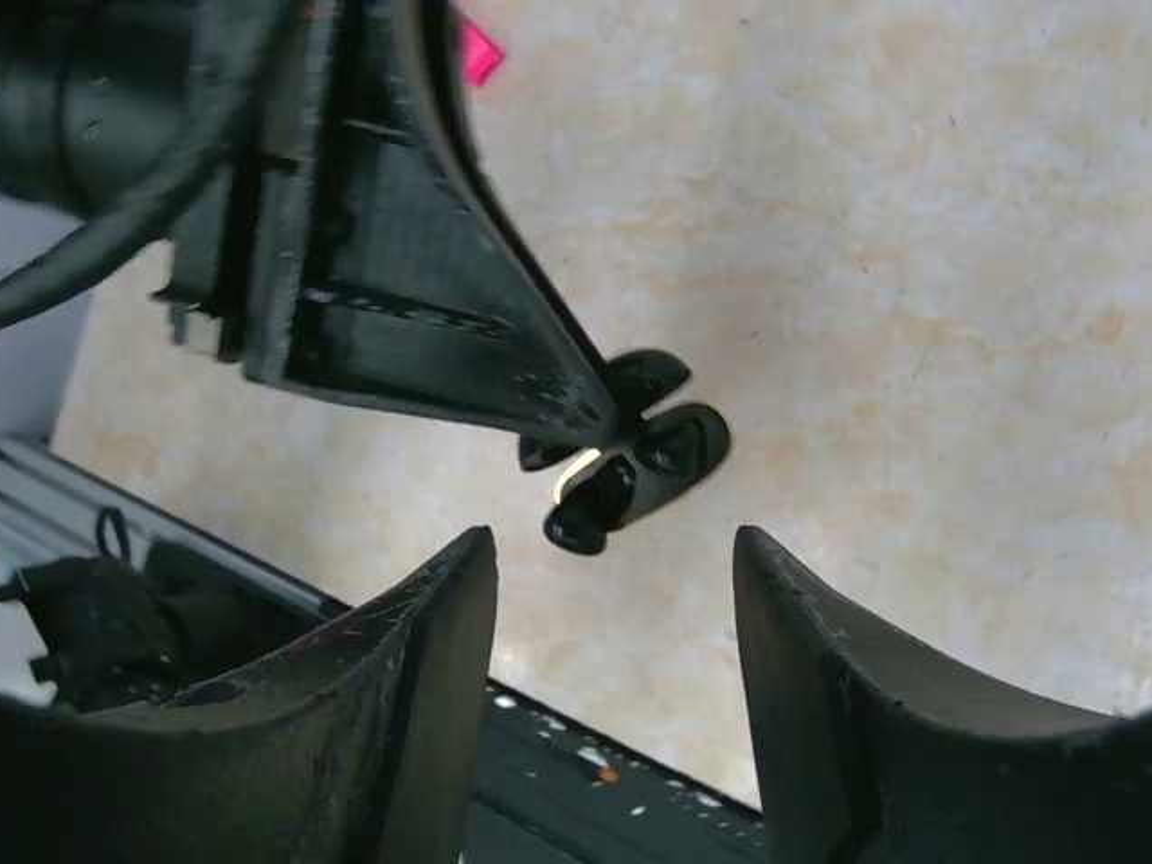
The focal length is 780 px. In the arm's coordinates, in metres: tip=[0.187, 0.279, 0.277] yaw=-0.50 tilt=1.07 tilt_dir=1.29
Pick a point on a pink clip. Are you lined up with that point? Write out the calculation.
Pink clip: pixel (485, 58)
Spot straight below the gripper: (819, 555)
Error right in the image ≈ -0.187 m
Error up in the image ≈ 0.303 m
Image right, in the arm's axes = (cos(yaw), sin(yaw)) = (cos(-0.50), sin(-0.50)) = (0.878, -0.479)
Image up, in the arm's axes = (-sin(yaw), cos(yaw)) = (0.479, 0.878)
Move = error right · image right + error up · image up = -0.187 · (0.878, -0.479) + 0.303 · (0.479, 0.878) = (-0.019, 0.356) m
Target = tip + move = (0.187, 0.279) + (-0.019, 0.356) = (0.168, 0.635) m
Length of the move = √((-0.019)² + 0.356²) = 0.357 m
Lined up (within 0.02 m)? 0.357 ≥ 0.02, so no
